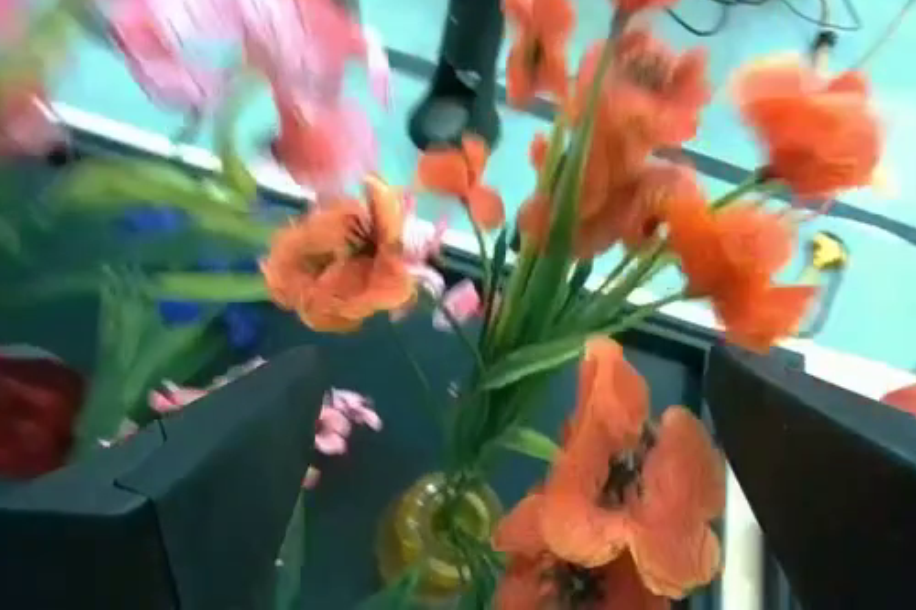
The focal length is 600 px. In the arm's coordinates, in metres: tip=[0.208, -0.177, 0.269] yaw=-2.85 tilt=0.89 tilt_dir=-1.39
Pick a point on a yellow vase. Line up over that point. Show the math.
Yellow vase: at (431, 533)
Where the gripper would land: (443, 515)
Offset right in the image ≈ -0.004 m
Offset up in the image ≈ -0.007 m
Image right, in the arm's axes = (cos(yaw), sin(yaw)) = (cos(-2.85), sin(-2.85)) = (-0.958, -0.287)
Image up, in the arm's axes = (-sin(yaw), cos(yaw)) = (0.287, -0.958)
Move = offset right × image right + offset up × image up = -0.004 × (-0.958, -0.287) + (-0.007) × (0.287, -0.958) = (0.002, 0.008) m
New position = tip + move = (0.208, -0.177) + (0.002, 0.008) = (0.210, -0.169) m
Length of the move = √(0.002² + 0.008²) = 0.008 m
Lined up before the move (within 0.02 m)? 0.008 < 0.02, so yes
